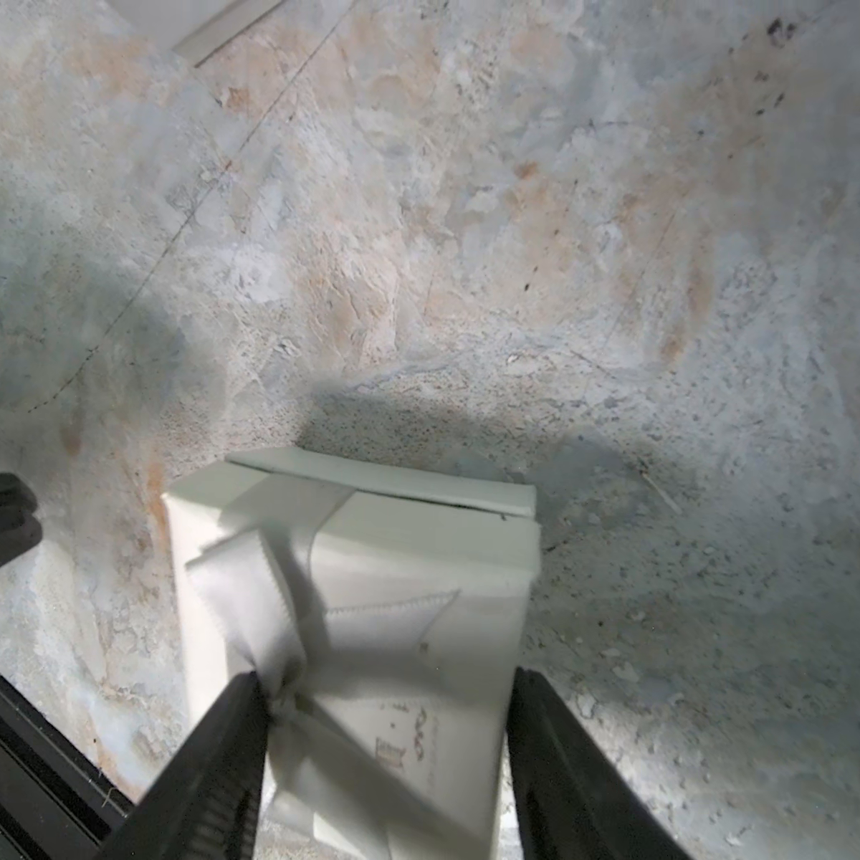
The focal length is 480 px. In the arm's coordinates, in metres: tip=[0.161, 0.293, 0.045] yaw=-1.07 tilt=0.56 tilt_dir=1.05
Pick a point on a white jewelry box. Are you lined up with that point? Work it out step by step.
White jewelry box: pixel (393, 595)
Where the gripper would land: (380, 701)
Gap right in the image ≈ 0.005 m
Gap up in the image ≈ 0.022 m
Image right, in the arm's axes = (cos(yaw), sin(yaw)) = (cos(-1.07), sin(-1.07)) = (0.480, -0.877)
Image up, in the arm's axes = (-sin(yaw), cos(yaw)) = (0.877, 0.480)
Move = gap right × image right + gap up × image up = 0.005 × (0.480, -0.877) + 0.022 × (0.877, 0.480) = (0.022, 0.006) m
Goal = tip + move = (0.161, 0.293) + (0.022, 0.006) = (0.183, 0.299) m
Distance to move = √(0.022² + 0.006²) = 0.023 m
Lined up (within 0.02 m)? 0.023 ≥ 0.02, so no
